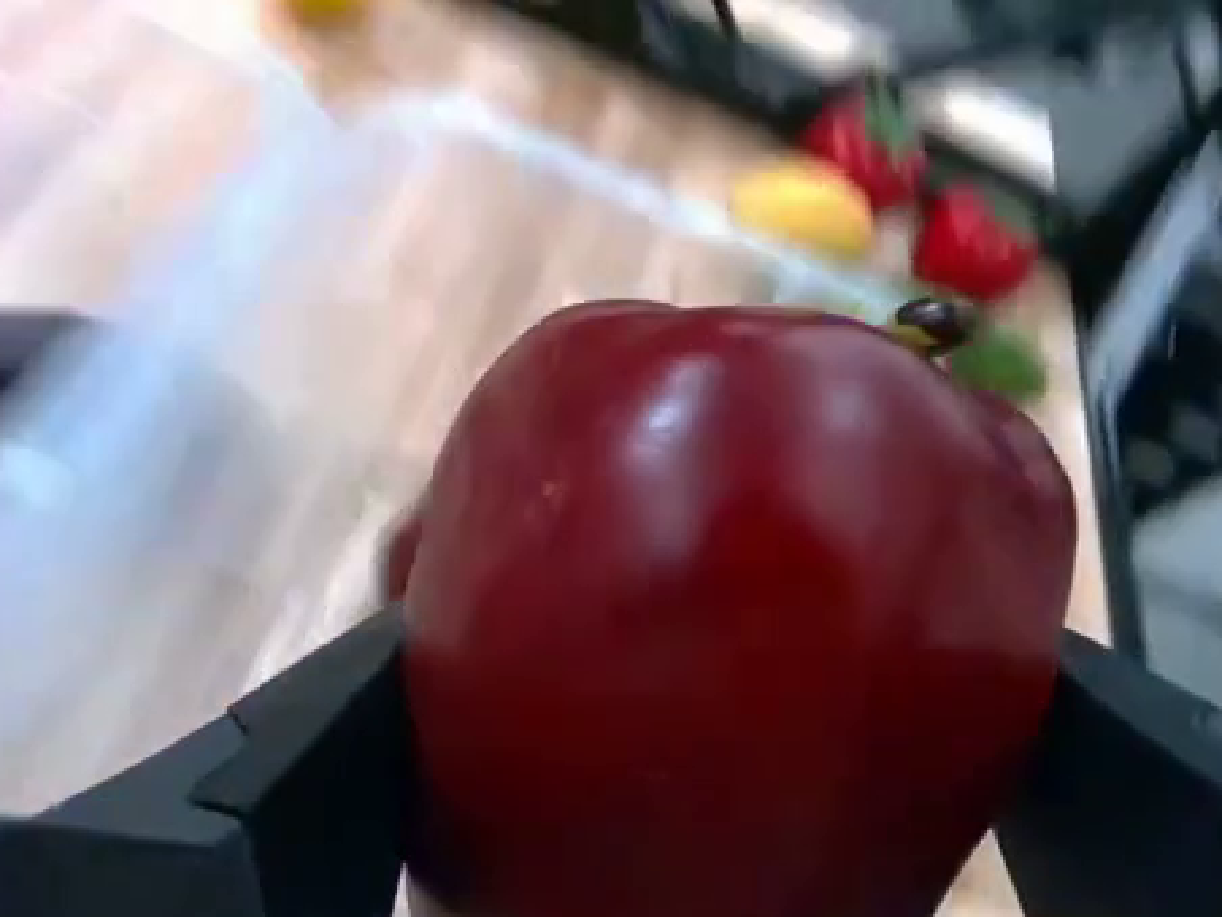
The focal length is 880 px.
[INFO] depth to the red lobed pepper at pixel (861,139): 484 mm.
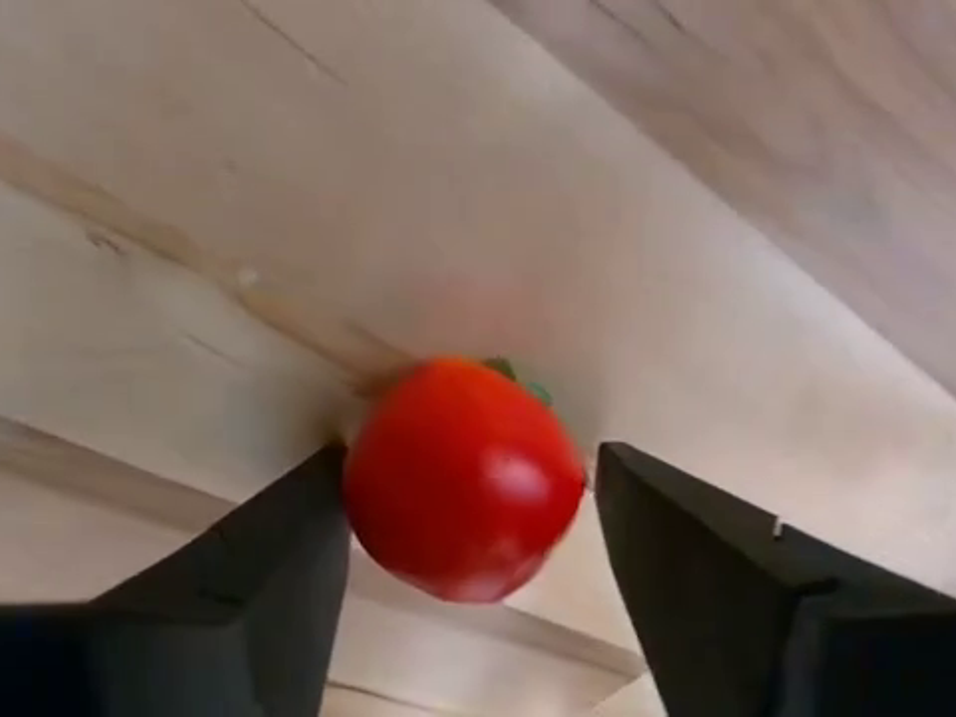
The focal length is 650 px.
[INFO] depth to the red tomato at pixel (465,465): 86 mm.
